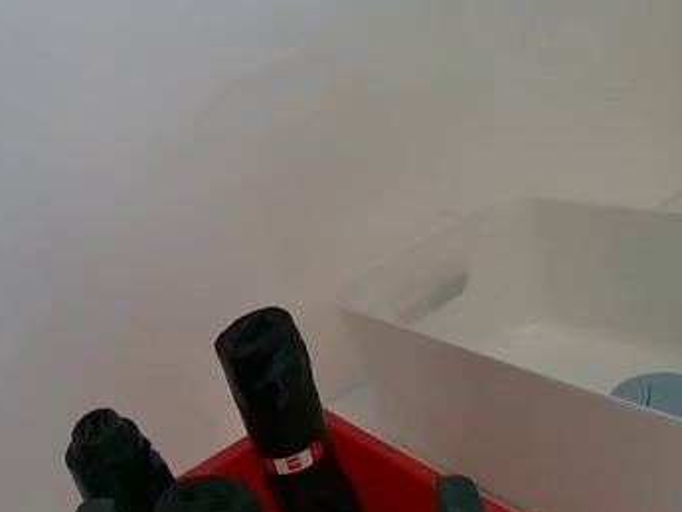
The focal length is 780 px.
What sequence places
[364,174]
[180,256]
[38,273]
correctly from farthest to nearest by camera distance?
[364,174] > [180,256] > [38,273]

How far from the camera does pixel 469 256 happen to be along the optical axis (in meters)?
0.620

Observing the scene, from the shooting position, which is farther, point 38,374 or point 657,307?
point 657,307

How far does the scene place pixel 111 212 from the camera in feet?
1.639

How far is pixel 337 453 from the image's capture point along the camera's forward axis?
46.6 centimetres

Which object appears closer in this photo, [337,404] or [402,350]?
[402,350]

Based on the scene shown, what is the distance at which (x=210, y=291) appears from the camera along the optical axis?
552mm

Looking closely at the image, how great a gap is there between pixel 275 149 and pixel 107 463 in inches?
11.36

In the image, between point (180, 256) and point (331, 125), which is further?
point (331, 125)

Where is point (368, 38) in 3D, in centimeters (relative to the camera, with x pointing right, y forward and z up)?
(2.0, 59.8, 16.5)

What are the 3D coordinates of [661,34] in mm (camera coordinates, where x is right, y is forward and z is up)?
(308, 797, 215)

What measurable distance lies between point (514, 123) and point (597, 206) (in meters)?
0.159

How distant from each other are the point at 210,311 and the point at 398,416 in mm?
150

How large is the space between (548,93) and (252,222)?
317mm

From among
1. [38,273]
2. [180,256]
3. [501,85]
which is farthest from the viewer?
[501,85]

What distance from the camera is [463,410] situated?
46.3 cm

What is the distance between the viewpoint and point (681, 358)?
1.850 ft

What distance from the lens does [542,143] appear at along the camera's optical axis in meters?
0.726

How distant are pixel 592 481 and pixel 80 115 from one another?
0.359 m

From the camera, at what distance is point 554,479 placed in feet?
1.403

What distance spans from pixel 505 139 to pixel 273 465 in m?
0.397

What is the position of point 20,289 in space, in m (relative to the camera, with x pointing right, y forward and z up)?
(-0.202, 0.471, -0.021)

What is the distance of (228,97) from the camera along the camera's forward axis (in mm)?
536
